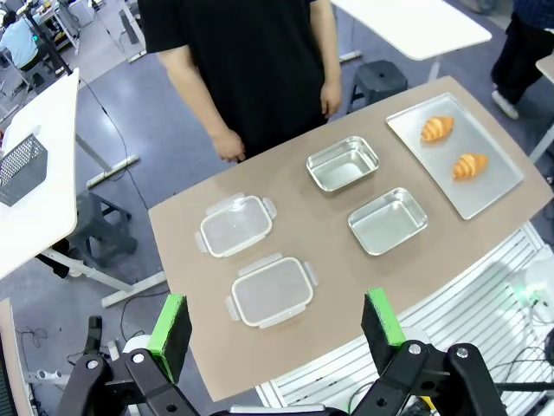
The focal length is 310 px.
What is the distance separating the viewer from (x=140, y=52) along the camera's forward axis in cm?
291.4

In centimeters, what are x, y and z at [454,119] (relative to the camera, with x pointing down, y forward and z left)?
(-30.5, 88.0, -57.6)

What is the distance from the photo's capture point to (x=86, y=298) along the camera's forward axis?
72.01 inches

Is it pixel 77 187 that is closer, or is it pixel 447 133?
pixel 447 133

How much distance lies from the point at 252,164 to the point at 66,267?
5.924ft

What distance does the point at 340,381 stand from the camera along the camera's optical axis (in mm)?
766

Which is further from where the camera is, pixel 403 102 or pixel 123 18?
pixel 123 18

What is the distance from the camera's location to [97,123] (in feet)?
8.220

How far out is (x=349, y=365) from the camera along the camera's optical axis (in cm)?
78.1

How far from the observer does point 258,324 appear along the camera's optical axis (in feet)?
2.397

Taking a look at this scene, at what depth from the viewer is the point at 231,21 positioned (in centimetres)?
66.3

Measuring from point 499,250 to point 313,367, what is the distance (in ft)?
2.296

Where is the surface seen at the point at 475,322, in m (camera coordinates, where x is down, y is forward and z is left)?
(0.326, 0.762, -0.590)

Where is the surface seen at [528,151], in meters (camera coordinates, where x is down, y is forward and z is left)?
(-0.459, 1.774, -1.876)

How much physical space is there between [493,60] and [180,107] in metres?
2.903

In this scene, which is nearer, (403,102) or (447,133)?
(447,133)

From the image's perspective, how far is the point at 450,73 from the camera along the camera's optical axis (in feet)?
7.128

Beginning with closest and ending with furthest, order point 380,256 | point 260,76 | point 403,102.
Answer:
point 380,256
point 260,76
point 403,102

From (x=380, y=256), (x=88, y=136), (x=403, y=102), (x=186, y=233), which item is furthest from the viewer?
(x=88, y=136)

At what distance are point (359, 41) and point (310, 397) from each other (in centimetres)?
271.8

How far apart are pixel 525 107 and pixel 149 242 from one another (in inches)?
122.61

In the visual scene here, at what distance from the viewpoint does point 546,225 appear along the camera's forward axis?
60.42 inches

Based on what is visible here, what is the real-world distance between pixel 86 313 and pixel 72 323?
155mm
